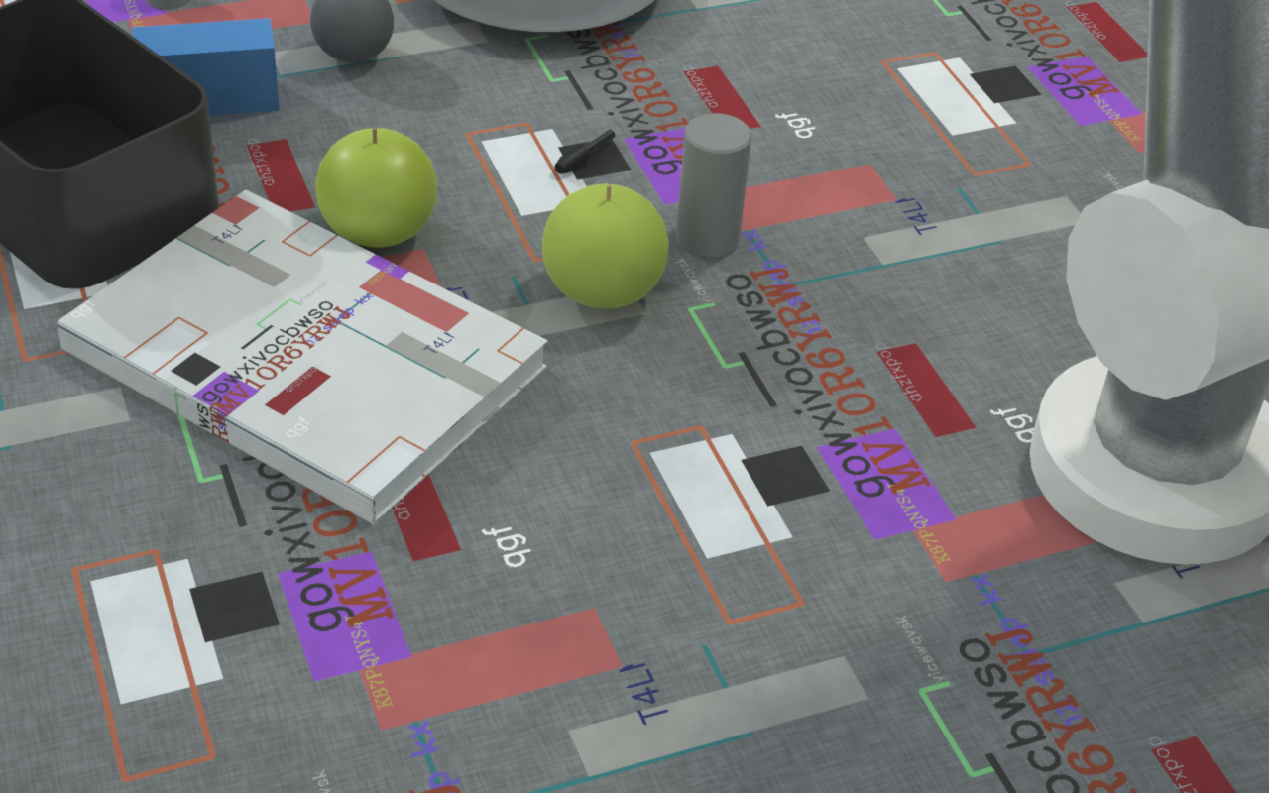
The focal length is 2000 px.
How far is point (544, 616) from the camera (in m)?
1.024
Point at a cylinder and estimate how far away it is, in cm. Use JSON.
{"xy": [713, 184], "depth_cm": 120.7}
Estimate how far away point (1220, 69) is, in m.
0.931
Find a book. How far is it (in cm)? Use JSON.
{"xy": [305, 352], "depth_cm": 113.0}
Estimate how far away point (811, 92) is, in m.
1.386
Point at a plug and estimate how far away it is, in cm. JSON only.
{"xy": [581, 154], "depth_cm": 130.0}
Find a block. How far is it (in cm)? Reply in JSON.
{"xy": [222, 60], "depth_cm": 130.0}
